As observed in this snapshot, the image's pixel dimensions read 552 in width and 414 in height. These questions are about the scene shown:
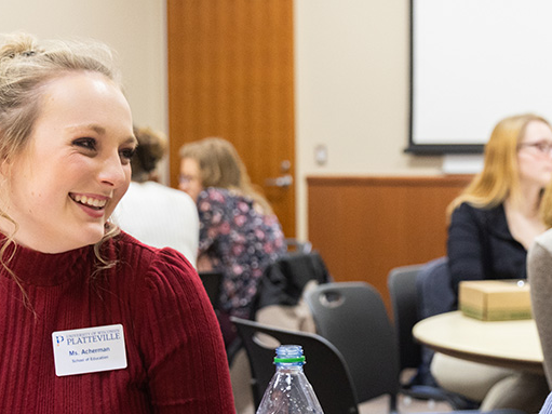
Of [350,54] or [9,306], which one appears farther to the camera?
[350,54]

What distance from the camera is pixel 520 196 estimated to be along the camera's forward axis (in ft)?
14.0

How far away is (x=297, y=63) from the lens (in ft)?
27.1

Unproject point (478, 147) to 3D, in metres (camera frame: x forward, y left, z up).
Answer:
(7.52, -1.43, 0.42)

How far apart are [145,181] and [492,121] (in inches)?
124

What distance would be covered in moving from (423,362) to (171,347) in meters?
2.39

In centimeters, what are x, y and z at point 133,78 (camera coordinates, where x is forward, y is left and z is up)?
(865, 110, 100)

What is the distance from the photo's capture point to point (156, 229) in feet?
15.1

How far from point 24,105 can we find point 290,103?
6513mm

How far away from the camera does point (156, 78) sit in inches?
348

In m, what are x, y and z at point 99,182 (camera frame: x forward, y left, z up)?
(1.77, 0.28, 0.04)

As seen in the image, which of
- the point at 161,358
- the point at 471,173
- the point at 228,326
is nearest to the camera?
the point at 161,358

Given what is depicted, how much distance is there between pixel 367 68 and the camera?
7.99 m

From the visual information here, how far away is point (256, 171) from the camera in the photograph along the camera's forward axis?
8.36 metres

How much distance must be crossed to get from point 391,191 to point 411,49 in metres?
1.03

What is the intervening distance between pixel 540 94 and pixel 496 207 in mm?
3265

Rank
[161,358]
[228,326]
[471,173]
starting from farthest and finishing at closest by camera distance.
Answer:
[471,173] → [228,326] → [161,358]

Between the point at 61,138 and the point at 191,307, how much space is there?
1.13 ft

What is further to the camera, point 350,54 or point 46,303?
point 350,54

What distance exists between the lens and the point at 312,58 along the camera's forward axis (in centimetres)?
821

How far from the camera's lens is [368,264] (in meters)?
7.93

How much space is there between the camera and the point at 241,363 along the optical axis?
5008 mm
